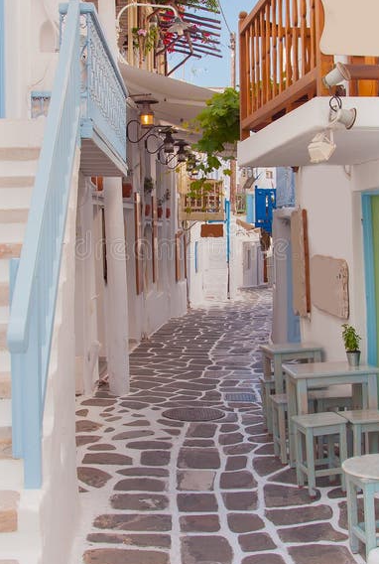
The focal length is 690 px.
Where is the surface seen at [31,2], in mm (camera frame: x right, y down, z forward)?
(-2161, -3812, 9208)

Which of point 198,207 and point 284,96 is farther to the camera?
point 198,207

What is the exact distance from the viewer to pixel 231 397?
31.1 ft

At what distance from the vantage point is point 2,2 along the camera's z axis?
8.19 m

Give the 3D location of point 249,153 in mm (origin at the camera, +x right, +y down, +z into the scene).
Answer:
(568, -1215, 6475)

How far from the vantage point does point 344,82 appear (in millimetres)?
4564

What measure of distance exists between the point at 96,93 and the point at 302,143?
6.73 ft

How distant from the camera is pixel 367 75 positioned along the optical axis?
4443mm

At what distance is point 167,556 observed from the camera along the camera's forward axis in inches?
190

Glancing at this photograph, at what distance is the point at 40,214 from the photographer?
11.6 feet

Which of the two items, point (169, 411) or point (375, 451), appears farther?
point (169, 411)

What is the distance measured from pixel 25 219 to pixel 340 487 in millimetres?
3482

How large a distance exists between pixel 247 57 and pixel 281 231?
546 centimetres

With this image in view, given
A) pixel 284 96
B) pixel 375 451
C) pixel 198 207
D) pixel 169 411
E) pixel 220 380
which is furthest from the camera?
pixel 198 207

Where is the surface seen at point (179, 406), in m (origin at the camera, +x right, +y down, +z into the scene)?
(-0.14, 1.61, 9.08)

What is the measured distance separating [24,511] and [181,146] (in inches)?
562

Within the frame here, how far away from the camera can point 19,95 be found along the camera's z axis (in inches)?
336

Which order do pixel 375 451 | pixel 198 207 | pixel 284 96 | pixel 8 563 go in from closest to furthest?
pixel 8 563
pixel 284 96
pixel 375 451
pixel 198 207

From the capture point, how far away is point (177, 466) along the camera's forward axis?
6726 millimetres

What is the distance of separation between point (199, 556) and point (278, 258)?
24.1 ft

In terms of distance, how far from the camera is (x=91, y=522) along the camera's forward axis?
5336mm

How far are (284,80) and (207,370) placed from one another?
6442mm

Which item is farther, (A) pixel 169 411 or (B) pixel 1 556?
(A) pixel 169 411
